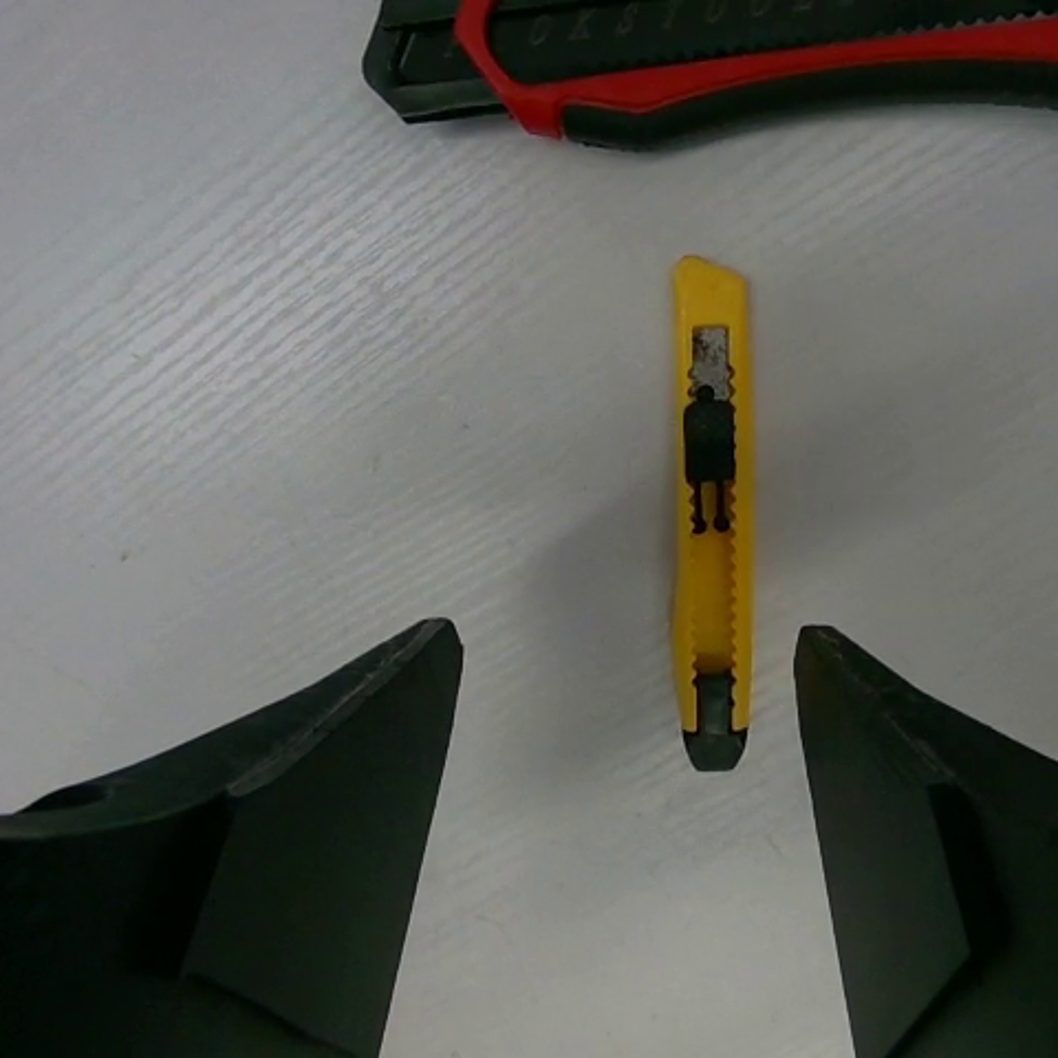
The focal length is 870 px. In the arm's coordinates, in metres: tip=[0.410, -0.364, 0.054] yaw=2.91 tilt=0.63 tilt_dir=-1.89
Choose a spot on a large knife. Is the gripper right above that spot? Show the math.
Large knife: pixel (843, 54)
Going straight down, the gripper lands at: (622, 594)
Offset right in the picture ~ 0.033 m
Offset up in the picture ~ 0.094 m
Picture right, in the arm's axes = (cos(yaw), sin(yaw)) = (cos(2.91), sin(2.91)) = (-0.973, 0.230)
Picture up, in the arm's axes = (-sin(yaw), cos(yaw)) = (-0.230, -0.973)
Move = offset right * picture right + offset up * picture up = 0.033 * (-0.973, 0.230) + 0.094 * (-0.230, -0.973) = (-0.054, -0.084) m
New position = tip + move = (0.410, -0.364) + (-0.054, -0.084) = (0.356, -0.448) m
Length of the move = sqrt((-0.054)**2 + (-0.084)**2) = 0.100 m
Lined up (within 0.02 m)? 0.100 >= 0.02, so no
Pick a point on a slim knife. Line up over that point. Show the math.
Slim knife: pixel (710, 516)
Going straight down, the gripper lands at: (622, 594)
Offset right in the picture ~ 0.016 m
Offset up in the picture ~ 0.017 m
Picture right, in the arm's axes = (cos(yaw), sin(yaw)) = (cos(2.91), sin(2.91)) = (-0.973, 0.230)
Picture up, in the arm's axes = (-sin(yaw), cos(yaw)) = (-0.230, -0.973)
Move = offset right * picture right + offset up * picture up = 0.016 * (-0.973, 0.230) + 0.017 * (-0.230, -0.973) = (-0.019, -0.013) m
New position = tip + move = (0.410, -0.364) + (-0.019, -0.013) = (0.391, -0.377) m
Length of the move = sqrt((-0.019)**2 + (-0.013)**2) = 0.023 m
Already lined up (within 0.02 m)? 0.023 >= 0.02, so no
